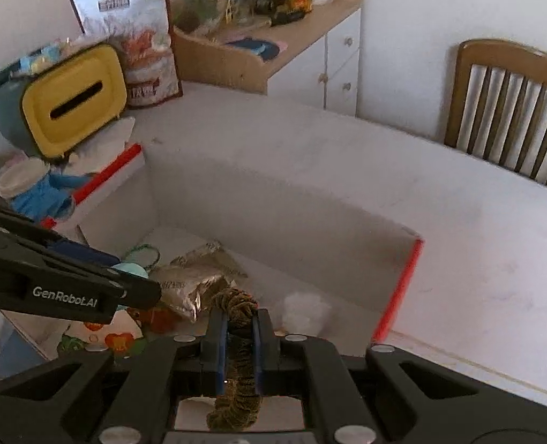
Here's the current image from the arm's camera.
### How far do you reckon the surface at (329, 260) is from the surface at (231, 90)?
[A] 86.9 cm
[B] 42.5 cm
[B] 42.5 cm

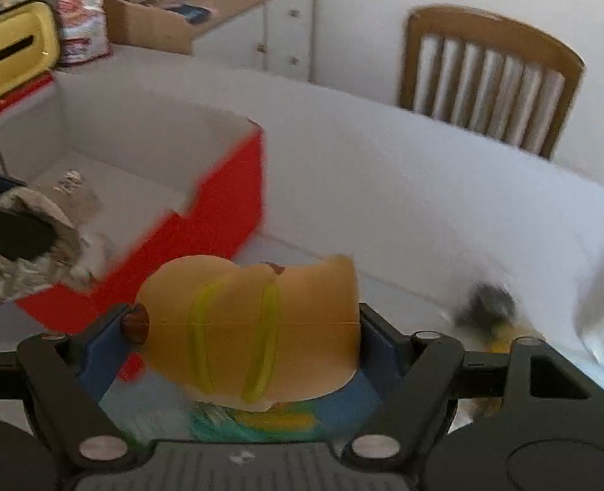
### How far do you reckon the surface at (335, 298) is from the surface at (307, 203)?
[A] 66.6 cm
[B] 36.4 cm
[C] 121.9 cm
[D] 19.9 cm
[B] 36.4 cm

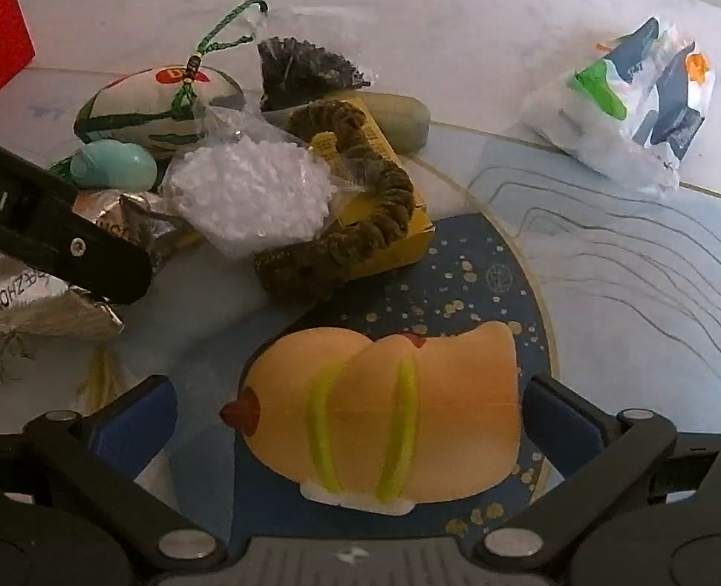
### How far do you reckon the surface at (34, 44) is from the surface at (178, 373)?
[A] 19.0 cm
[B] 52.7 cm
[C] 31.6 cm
[C] 31.6 cm

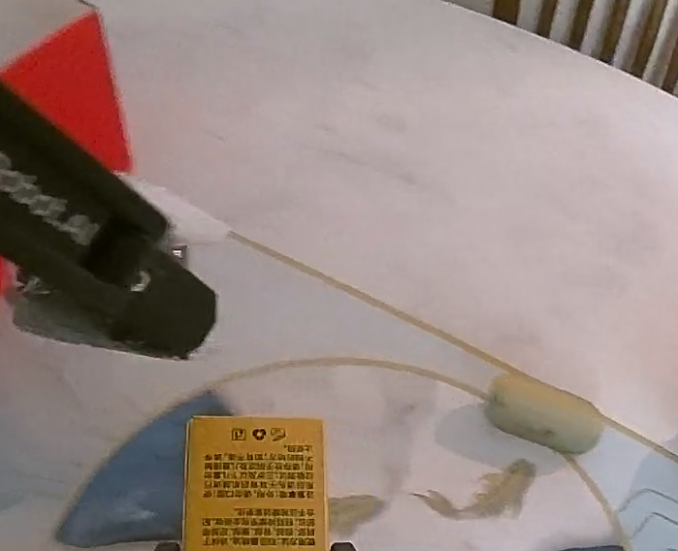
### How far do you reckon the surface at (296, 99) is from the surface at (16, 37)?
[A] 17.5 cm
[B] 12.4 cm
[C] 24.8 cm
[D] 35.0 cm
[A] 17.5 cm

